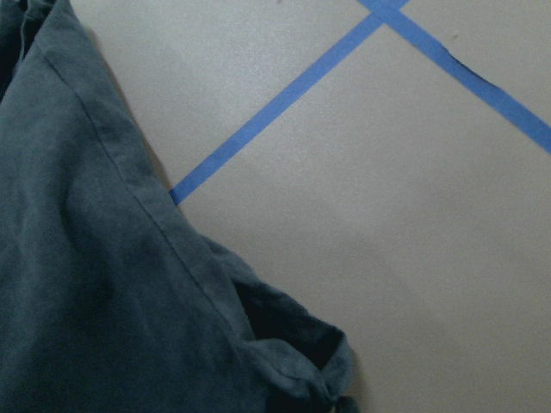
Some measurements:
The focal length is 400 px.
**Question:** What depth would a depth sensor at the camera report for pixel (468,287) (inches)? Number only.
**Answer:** 6.7

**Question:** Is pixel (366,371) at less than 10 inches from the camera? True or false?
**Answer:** true

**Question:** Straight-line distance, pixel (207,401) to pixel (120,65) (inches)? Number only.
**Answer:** 8.0

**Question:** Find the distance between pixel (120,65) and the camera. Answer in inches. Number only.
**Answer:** 10.0

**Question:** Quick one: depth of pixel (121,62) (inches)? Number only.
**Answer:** 10.0

